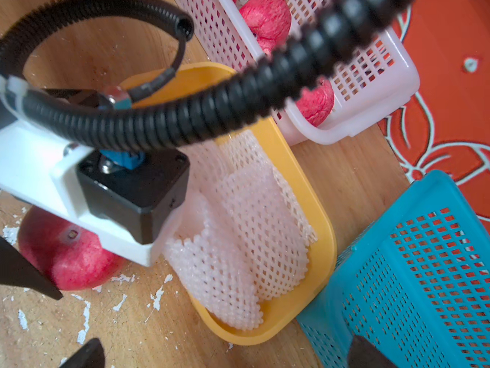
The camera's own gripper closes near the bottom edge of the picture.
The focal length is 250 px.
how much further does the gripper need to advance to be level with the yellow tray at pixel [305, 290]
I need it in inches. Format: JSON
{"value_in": 4.6}
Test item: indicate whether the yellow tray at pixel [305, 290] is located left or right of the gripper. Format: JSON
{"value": "right"}
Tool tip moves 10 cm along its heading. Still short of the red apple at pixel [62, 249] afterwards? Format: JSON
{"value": false}
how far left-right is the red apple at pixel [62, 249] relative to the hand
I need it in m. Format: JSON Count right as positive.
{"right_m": -0.106}
